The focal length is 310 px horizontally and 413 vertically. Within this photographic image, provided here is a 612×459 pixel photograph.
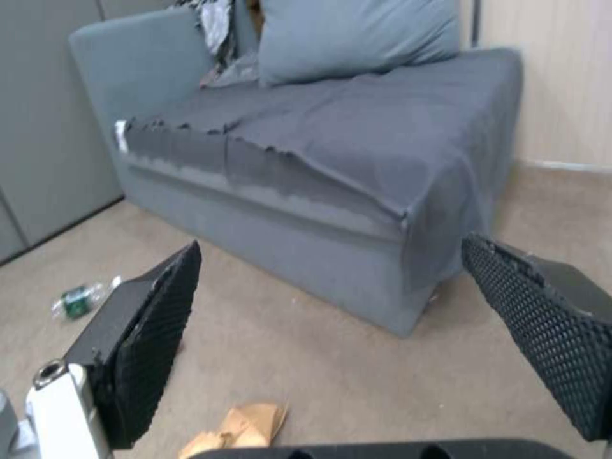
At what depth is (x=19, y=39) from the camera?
107.4cm

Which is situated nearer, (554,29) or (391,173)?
(391,173)

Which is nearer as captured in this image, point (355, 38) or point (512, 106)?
point (512, 106)

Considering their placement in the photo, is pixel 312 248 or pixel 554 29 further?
pixel 554 29

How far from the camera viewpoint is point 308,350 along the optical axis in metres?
0.608

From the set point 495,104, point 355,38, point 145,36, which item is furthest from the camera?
point 145,36

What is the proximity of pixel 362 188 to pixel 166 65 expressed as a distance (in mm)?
1145

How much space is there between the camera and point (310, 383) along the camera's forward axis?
1.822 feet

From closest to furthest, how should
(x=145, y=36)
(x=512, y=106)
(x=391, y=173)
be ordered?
(x=391, y=173) < (x=512, y=106) < (x=145, y=36)

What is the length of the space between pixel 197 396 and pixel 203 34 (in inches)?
48.33

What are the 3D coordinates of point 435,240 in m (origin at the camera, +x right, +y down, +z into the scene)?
(0.199, 0.010, 0.467)

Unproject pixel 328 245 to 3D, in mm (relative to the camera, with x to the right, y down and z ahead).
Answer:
(48, 20, 599)

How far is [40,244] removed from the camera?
1.195 m

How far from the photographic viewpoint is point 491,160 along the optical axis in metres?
0.596

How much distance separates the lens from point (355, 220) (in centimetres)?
51.0

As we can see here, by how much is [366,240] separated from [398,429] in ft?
0.744

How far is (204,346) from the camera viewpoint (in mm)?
652

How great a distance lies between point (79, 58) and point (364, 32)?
1.018 m

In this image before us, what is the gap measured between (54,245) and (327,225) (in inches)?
44.96

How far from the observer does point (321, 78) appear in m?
0.984

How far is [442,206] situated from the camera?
446 millimetres

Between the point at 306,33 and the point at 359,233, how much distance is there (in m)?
0.657

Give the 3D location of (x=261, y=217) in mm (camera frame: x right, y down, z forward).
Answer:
(-95, -25, 710)
